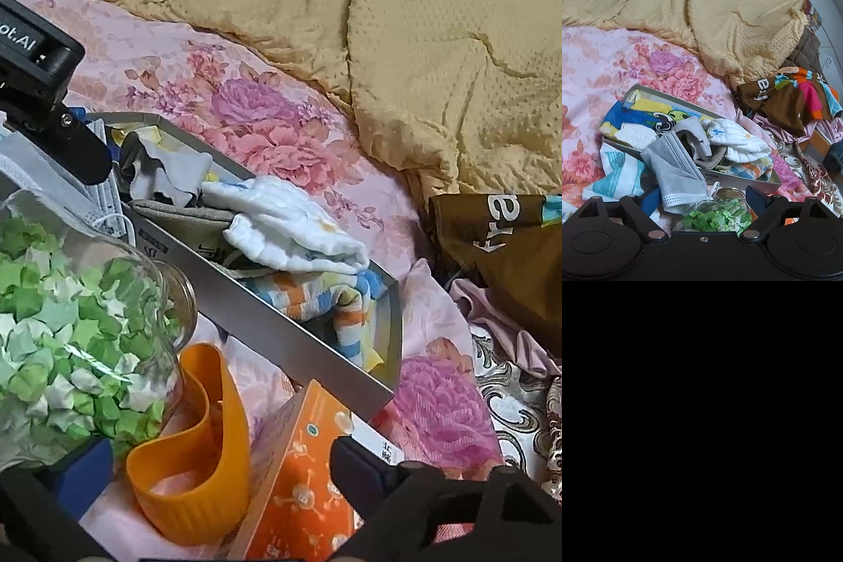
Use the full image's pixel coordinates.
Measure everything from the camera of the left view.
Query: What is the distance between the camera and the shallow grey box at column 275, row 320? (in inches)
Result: 10.1in
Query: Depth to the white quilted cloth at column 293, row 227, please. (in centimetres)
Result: 28.5cm
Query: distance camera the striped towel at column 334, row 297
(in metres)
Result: 0.264m
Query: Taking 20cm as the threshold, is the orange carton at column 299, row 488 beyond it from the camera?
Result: No
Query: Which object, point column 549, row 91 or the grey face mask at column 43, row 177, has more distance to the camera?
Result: Point column 549, row 91
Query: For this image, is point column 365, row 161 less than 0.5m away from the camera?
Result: No
